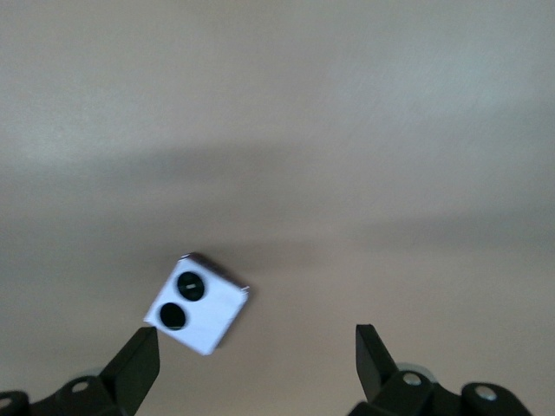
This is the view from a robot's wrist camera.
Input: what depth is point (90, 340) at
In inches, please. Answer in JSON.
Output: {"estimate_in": 14.3}
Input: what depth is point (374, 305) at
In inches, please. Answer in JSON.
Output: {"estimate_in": 13.0}
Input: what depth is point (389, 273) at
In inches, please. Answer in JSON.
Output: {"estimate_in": 12.6}
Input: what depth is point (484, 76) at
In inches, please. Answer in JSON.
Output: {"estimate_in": 10.8}
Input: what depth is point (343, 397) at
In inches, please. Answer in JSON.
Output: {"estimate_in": 14.1}
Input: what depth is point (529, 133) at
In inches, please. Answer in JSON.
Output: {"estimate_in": 11.1}
